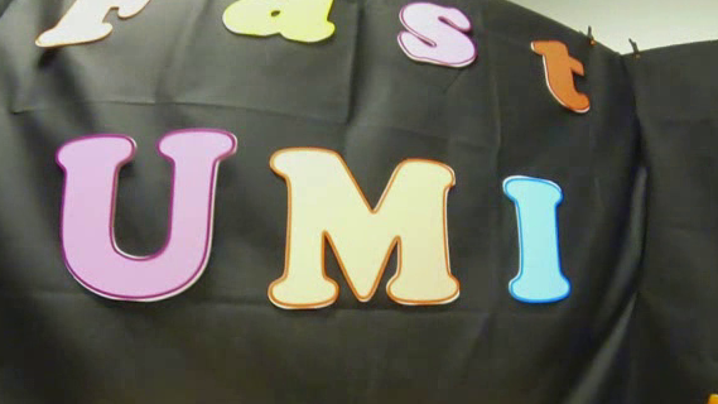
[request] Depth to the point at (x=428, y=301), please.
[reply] 27.3 inches.
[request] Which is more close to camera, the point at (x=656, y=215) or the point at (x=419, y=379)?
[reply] The point at (x=419, y=379).
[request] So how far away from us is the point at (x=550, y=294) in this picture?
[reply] 30.3 inches.
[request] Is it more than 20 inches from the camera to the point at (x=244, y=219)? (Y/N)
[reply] Y.
